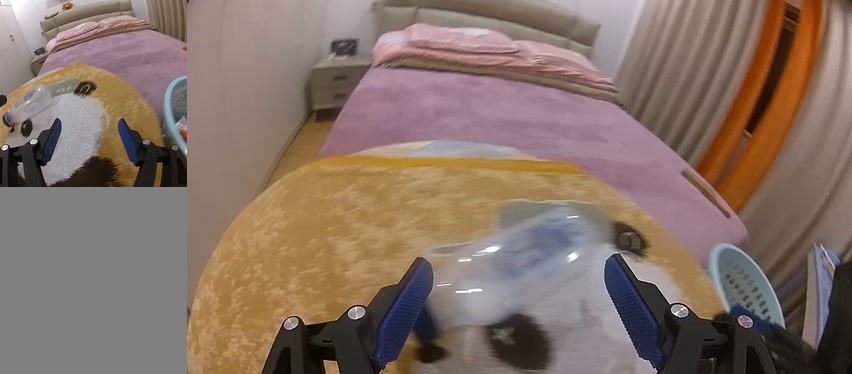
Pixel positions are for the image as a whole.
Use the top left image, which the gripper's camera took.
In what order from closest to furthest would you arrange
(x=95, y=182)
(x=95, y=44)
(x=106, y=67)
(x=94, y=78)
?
(x=95, y=182) < (x=94, y=78) < (x=106, y=67) < (x=95, y=44)

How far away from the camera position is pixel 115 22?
4.506 feet

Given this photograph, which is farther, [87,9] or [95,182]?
[87,9]

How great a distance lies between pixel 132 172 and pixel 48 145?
0.116 meters

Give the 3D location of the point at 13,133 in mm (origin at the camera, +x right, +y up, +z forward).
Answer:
(-214, -107, 208)

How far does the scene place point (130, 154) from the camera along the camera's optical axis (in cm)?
7.7

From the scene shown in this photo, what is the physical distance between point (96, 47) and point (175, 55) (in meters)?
0.804

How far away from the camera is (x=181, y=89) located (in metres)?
0.241

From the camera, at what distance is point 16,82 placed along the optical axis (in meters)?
1.367

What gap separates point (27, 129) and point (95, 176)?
187 mm

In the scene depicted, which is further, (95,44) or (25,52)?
(25,52)

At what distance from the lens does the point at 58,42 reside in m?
1.380

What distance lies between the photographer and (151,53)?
2.384 ft

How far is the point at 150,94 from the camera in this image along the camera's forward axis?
0.439 meters

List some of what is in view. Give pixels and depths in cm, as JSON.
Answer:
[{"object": "rug", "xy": [82, 121], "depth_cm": 19.5}, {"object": "purple cover", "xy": [125, 55], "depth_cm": 78.2}, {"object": "light blue basket", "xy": [175, 103], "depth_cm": 27.3}]

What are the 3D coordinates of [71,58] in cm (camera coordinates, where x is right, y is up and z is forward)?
(-22.2, 34.6, 100.5)

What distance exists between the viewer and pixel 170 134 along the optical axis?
5.94 inches

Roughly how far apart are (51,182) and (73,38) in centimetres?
158.2
